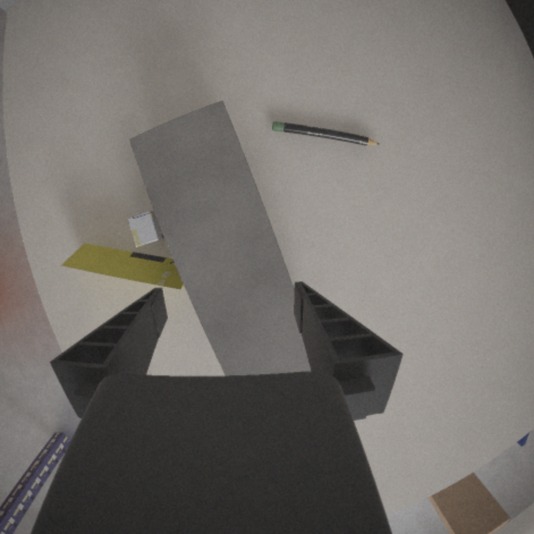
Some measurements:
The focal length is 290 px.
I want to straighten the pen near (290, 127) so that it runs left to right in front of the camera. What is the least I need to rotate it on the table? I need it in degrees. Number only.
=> 6
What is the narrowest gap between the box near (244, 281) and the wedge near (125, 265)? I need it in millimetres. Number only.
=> 6
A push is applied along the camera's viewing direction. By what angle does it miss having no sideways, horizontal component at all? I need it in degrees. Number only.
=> 11
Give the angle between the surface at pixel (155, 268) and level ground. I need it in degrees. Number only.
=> 70
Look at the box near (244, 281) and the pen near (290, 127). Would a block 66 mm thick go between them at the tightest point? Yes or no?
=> no
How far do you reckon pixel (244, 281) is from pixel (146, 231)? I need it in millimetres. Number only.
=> 100
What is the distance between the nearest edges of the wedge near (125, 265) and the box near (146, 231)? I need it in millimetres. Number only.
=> 15
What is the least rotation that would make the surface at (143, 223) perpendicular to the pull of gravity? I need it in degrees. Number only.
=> 0
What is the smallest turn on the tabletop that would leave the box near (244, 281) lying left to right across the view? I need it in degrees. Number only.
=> 70
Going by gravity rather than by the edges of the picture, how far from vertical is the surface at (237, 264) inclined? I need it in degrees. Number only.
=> 90
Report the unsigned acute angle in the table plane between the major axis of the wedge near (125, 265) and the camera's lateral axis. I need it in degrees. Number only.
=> 11
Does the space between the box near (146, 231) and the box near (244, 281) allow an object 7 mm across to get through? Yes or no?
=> yes
